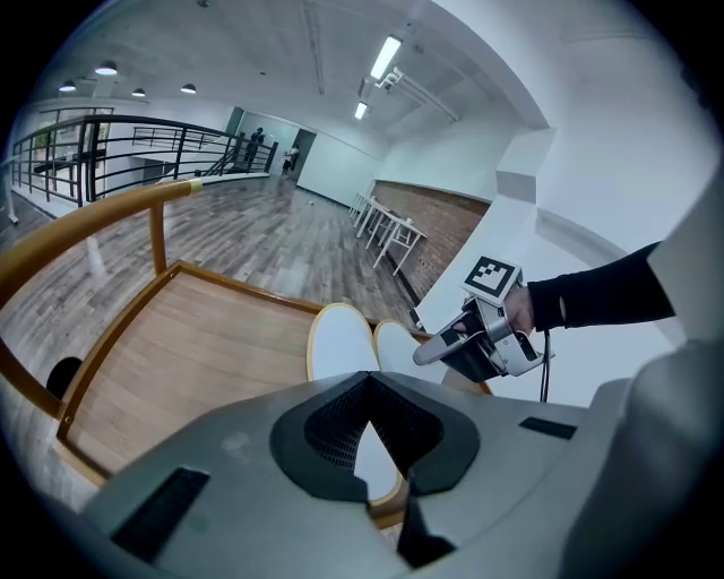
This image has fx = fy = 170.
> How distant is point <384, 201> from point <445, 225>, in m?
~2.645 m
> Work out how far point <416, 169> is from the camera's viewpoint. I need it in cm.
283.6 cm.
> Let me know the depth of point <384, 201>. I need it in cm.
Close to 414.7 cm.
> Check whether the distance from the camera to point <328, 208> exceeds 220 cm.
yes
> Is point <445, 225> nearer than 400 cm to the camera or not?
yes
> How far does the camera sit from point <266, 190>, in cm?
Roughly 337.2 cm.
